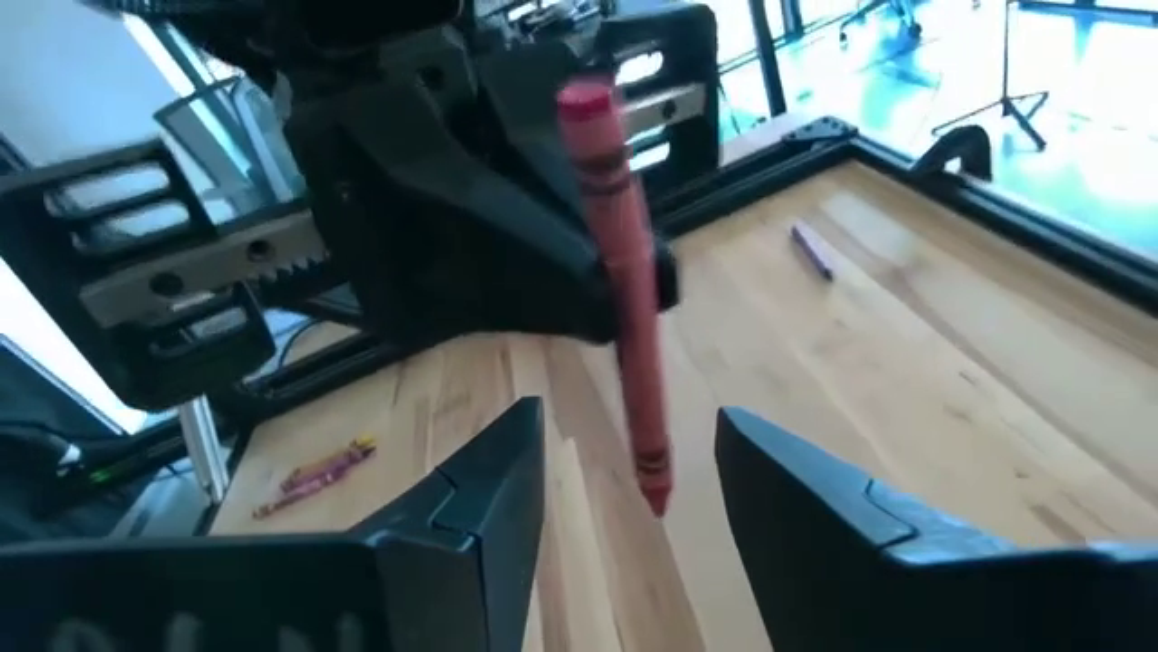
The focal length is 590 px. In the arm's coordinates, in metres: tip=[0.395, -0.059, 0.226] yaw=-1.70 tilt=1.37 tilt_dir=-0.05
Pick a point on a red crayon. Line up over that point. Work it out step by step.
Red crayon: at (616, 272)
Spot straight below the gripper: (647, 425)
Error right in the picture ≈ 0.005 m (as if seen from straight overhead; perspective puts the point's pixel left of the landing spot)
Error up in the picture ≈ 0.003 m
Picture right, in the arm's axes = (cos(yaw), sin(yaw)) = (cos(-1.70), sin(-1.70)) = (-0.129, -0.992)
Picture up, in the arm's axes = (-sin(yaw), cos(yaw)) = (0.992, -0.129)
Move = error right * picture right + error up * picture up = 0.005 * (-0.129, -0.992) + 0.003 * (0.992, -0.129) = (0.002, -0.005) m
Goal = tip + move = (0.395, -0.059) + (0.002, -0.005) = (0.397, -0.064) m
Length of the move = sqrt(0.002^2 + (-0.005)^2) = 0.005 m
Lined up before moving (within 0.02 m)? 0.005 < 0.02, so yes
